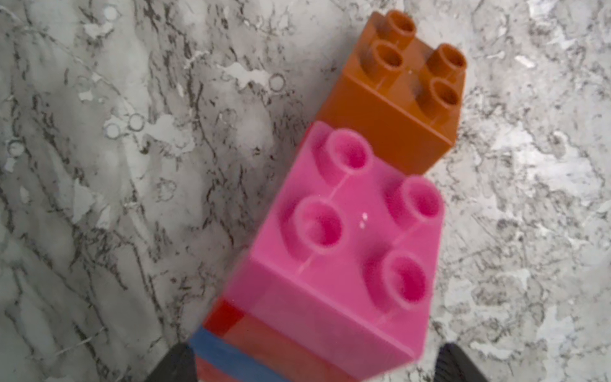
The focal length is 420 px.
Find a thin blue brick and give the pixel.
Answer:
(248, 367)

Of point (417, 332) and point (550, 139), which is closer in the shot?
point (417, 332)

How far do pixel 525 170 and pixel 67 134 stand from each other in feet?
0.47

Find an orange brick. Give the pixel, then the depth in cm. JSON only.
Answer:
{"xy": [409, 96], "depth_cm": 9.6}

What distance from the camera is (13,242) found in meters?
0.14

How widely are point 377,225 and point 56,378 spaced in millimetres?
127

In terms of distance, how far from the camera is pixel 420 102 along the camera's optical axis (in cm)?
9.5

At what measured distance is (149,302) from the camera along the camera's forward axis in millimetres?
142

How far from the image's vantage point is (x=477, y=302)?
14.2 centimetres

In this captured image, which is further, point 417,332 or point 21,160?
point 21,160

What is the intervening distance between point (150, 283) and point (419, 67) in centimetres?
10.4

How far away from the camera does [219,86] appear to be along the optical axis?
125mm

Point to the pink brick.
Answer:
[343,238]

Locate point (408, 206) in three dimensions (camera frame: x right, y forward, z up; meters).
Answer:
(0.020, 0.080, -0.002)

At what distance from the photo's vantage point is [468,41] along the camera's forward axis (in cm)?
12.2

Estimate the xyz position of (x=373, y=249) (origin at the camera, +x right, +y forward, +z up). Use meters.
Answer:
(0.013, 0.079, -0.009)

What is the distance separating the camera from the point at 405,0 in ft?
0.39

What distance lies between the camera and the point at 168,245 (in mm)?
137

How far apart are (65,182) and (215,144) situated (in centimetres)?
4.9

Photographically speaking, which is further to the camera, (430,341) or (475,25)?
(430,341)
